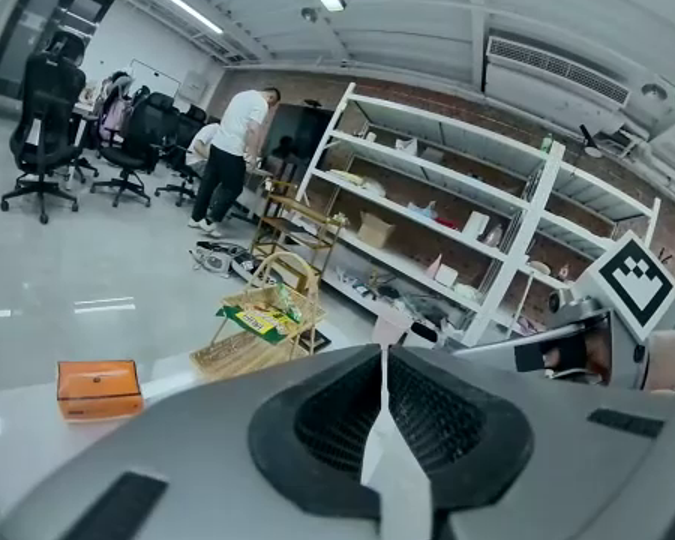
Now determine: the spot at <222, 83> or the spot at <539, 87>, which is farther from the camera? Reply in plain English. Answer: Seen from the camera, of the spot at <222, 83> and the spot at <539, 87> the further one is the spot at <222, 83>.
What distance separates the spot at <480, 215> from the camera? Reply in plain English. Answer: In this image, the depth of the spot at <480, 215> is roughly 1.57 meters.
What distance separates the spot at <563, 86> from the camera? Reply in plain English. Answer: The camera sees the spot at <563, 86> at a depth of 0.89 meters.
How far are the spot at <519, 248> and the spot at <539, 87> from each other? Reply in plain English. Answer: In the real scene, the spot at <519, 248> and the spot at <539, 87> are separated by 1.48 meters, point to point.
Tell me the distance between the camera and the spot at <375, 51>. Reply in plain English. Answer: The image puts the spot at <375, 51> at a depth of 2.15 meters.
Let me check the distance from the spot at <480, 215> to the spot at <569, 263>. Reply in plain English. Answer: A string stretched from the spot at <480, 215> to the spot at <569, 263> would measure 1.09 meters.
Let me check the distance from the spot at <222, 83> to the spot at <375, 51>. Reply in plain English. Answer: The Euclidean distance from the spot at <222, 83> to the spot at <375, 51> measures 4.00 meters.
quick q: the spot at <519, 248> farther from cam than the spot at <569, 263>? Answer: no
